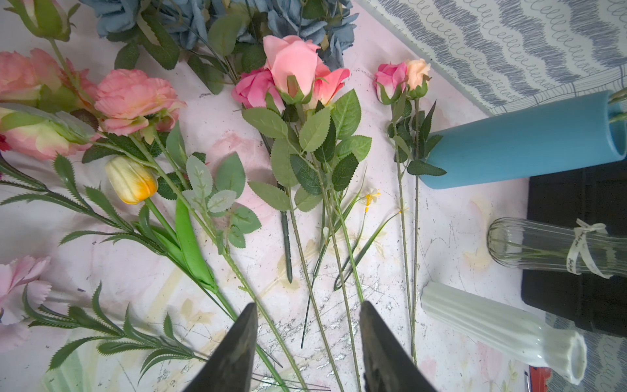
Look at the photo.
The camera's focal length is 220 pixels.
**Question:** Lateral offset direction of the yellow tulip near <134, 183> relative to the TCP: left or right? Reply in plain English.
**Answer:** The yellow tulip near <134, 183>? left.

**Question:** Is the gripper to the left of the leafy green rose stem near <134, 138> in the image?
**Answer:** No.

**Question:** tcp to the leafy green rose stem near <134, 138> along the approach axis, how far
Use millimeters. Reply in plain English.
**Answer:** 137 mm or so.

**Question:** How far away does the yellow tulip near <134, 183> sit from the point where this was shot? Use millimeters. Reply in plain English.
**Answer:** 202 mm or so.

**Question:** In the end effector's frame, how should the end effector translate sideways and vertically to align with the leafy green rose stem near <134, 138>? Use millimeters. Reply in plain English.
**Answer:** Shift 159 mm left and 38 mm up.

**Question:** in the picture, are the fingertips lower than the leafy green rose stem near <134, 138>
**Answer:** Yes.

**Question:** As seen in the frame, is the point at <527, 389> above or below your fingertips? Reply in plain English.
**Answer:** The point at <527, 389> appears below the fingertips in the frame.

